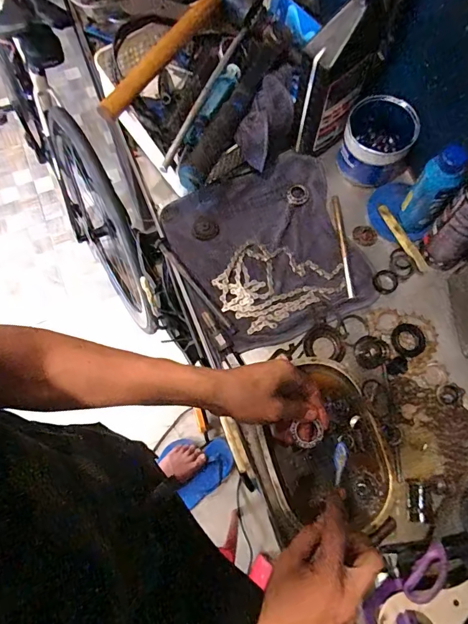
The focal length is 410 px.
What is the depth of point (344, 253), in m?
0.629
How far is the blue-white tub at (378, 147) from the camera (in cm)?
63.4
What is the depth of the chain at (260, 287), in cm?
61.0
